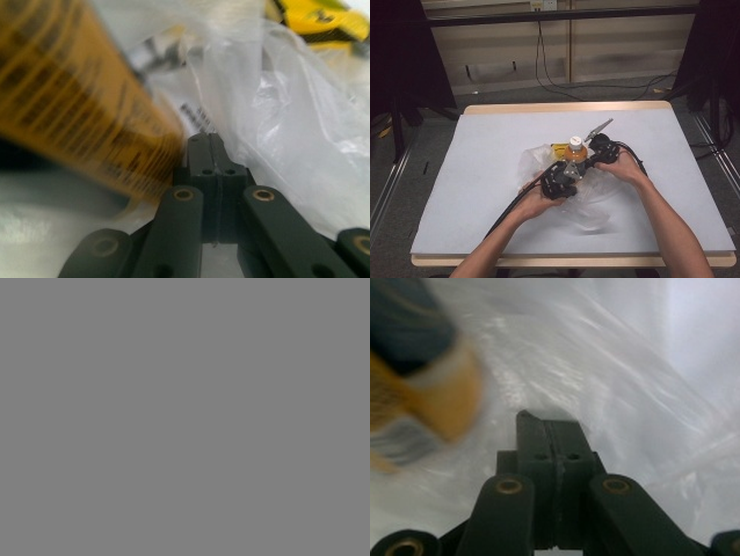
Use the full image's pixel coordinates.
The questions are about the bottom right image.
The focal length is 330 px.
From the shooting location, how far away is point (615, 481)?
7.6 centimetres

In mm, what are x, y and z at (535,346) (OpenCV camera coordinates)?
(-8, -28, 128)

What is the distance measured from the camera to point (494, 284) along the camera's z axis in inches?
4.69

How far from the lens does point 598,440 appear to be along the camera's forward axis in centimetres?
14.3

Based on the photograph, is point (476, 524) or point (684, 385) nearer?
point (476, 524)

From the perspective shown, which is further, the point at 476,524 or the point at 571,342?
the point at 571,342

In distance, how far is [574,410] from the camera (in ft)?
0.44

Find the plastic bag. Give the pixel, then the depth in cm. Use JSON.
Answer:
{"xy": [613, 367], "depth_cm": 13.1}

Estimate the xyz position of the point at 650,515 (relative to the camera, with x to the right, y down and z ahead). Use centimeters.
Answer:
(1.8, 1.9, 6.5)

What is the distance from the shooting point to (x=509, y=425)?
0.444 ft

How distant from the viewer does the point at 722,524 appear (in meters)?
0.14

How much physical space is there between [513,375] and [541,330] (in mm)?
21

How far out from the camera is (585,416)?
0.14 m

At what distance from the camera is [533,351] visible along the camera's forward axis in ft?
0.42

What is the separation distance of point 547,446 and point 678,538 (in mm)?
41

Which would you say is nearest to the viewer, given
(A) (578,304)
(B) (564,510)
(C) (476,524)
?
(C) (476,524)

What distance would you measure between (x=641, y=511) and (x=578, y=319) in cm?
8.0
